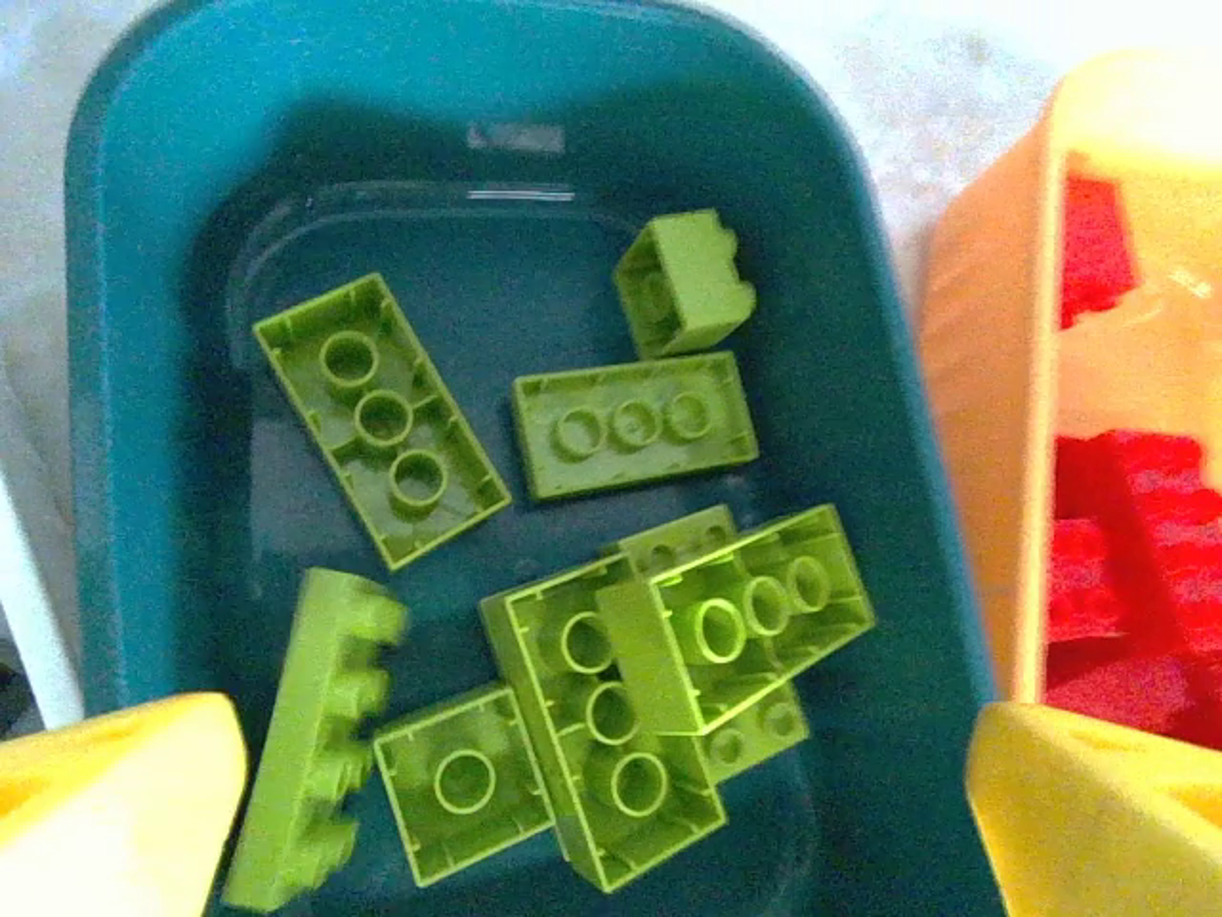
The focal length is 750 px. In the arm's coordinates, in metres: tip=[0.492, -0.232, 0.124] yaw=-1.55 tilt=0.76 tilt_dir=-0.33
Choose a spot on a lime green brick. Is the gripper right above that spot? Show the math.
Lime green brick: at (455, 763)
Where the gripper would land: (497, 705)
Offset right in the image ≈ -0.008 m
Offset up in the image ≈ -0.013 m
Image right, in the arm's axes = (cos(yaw), sin(yaw)) = (cos(-1.55), sin(-1.55)) = (0.021, -1.000)
Image up, in the arm's axes = (-sin(yaw), cos(yaw)) = (1.000, 0.021)
Move = offset right · image right + offset up · image up = -0.008 · (0.021, -1.000) + (-0.013) · (1.000, 0.021) = (-0.013, 0.008) m
Goal = tip + move = (0.492, -0.232) + (-0.013, 0.008) = (0.479, -0.224) m
Length of the move = √((-0.013)² + 0.008²) = 0.015 m
Lined up (within 0.02 m)? 0.015 < 0.02, so yes
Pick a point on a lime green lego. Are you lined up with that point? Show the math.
Lime green lego: at (409, 463)
Where the gripper would land: (497, 705)
Offset right in the image ≈ -0.022 m
Offset up in the image ≈ 0.053 m
Image right, in the arm's axes = (cos(yaw), sin(yaw)) = (cos(-1.55), sin(-1.55)) = (0.021, -1.000)
Image up, in the arm's axes = (-sin(yaw), cos(yaw)) = (1.000, 0.021)
Move = offset right · image right + offset up · image up = -0.022 · (0.021, -1.000) + 0.053 · (1.000, 0.021) = (0.053, 0.023) m
Goal = tip + move = (0.492, -0.232) + (0.053, 0.023) = (0.545, -0.209) m
Length of the move = √(0.053² + 0.023²) = 0.058 m
Lined up (within 0.02 m)? 0.058 ≥ 0.02, so no
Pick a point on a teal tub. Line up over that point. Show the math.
Teal tub: at (270, 151)
Where the gripper would land: (497, 705)
Offset right in the image ≈ -0.058 m
Offset up in the image ≈ 0.124 m
Image right, in the arm's axes = (cos(yaw), sin(yaw)) = (cos(-1.55), sin(-1.55)) = (0.021, -1.000)
Image up, in the arm's axes = (-sin(yaw), cos(yaw)) = (1.000, 0.021)
Move = offset right · image right + offset up · image up = -0.058 · (0.021, -1.000) + 0.124 · (1.000, 0.021) = (0.123, 0.061) m
Goal = tip + move = (0.492, -0.232) + (0.123, 0.061) = (0.615, -0.171) m
Length of the move = √(0.123² + 0.061²) = 0.137 m
Lined up already (within 0.02 m)? 0.137 ≥ 0.02, so no
